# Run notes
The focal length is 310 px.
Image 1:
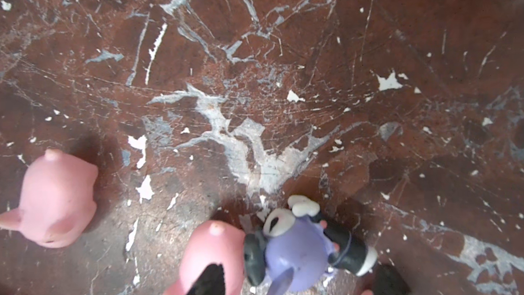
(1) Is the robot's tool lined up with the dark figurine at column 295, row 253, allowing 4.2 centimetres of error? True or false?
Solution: True
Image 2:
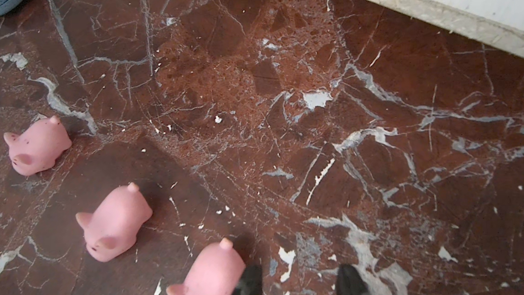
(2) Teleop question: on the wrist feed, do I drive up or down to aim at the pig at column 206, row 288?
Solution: Down
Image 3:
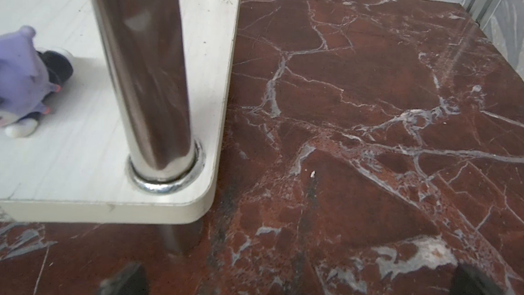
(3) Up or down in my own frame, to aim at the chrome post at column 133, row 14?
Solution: Up
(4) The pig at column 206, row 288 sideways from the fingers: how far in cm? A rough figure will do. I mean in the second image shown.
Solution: Left 5 centimetres
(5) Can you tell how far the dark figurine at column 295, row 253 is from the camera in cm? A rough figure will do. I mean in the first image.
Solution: 13 centimetres
